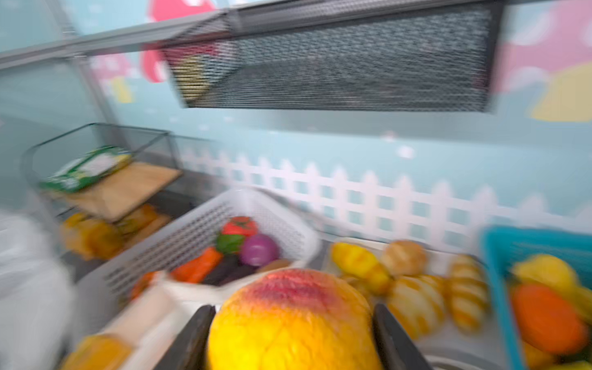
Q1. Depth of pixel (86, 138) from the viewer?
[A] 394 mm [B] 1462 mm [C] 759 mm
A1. [C] 759 mm

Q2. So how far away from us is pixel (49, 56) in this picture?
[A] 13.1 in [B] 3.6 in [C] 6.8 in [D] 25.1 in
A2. [D] 25.1 in

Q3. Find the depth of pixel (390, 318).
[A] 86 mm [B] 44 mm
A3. [A] 86 mm

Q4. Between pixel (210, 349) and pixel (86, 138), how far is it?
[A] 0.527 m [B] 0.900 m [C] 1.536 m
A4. [B] 0.900 m

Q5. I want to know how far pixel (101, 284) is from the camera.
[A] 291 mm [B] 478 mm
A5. [B] 478 mm

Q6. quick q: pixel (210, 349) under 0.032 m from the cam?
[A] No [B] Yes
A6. [A] No

